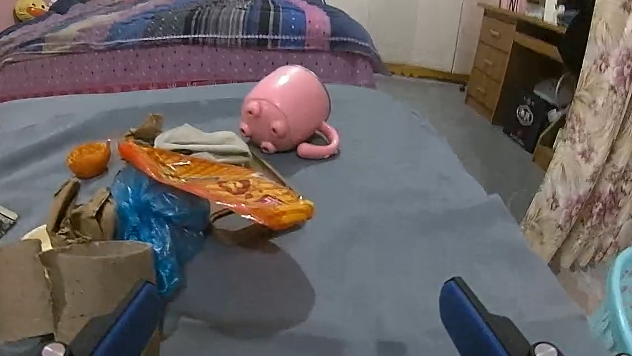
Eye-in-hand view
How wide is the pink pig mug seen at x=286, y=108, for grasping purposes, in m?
0.091 m.
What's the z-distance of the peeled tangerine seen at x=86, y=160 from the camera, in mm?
276 mm.
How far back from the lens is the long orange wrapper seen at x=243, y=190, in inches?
7.9 in.
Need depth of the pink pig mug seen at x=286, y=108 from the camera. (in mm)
312 mm.
